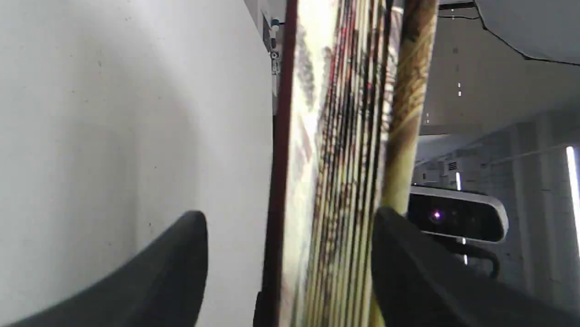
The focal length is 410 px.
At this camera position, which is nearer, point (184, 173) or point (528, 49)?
point (184, 173)

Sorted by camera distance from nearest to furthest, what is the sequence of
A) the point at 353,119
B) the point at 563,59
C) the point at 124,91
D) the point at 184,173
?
the point at 353,119
the point at 124,91
the point at 184,173
the point at 563,59

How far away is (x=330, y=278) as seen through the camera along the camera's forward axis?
0.134 m

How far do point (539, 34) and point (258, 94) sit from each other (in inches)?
72.27

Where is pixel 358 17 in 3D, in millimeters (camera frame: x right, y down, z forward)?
(21, -44, 122)

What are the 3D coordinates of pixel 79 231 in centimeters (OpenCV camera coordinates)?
(-9.8, 3.1, 19.5)

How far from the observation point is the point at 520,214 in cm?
489.7

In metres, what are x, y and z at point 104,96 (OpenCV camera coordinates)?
(-0.098, -0.035, 0.217)

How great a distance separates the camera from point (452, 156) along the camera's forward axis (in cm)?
552.2

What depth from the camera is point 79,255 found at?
19.5 centimetres

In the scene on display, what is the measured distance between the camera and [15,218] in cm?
15.6

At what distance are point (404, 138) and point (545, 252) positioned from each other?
5302 millimetres

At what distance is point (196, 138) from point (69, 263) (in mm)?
187

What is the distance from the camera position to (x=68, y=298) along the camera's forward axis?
0.186m

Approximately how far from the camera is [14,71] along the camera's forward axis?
0.155 m

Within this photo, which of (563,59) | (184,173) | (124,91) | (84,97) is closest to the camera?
(84,97)

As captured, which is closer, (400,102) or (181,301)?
(181,301)

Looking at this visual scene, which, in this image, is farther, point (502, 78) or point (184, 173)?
point (502, 78)

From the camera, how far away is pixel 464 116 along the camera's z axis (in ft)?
17.109

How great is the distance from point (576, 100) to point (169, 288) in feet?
16.352

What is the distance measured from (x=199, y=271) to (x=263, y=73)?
661 millimetres

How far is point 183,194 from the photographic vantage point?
328mm

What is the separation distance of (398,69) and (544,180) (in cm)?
520.0
